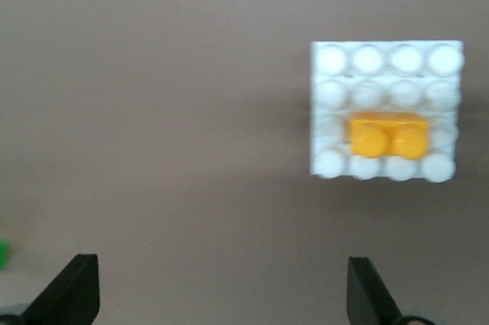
how long is the thing, the yellow block at pixel (380, 134)
In cm, please. A rough figure will do. Reply in plain English.
About 6 cm.
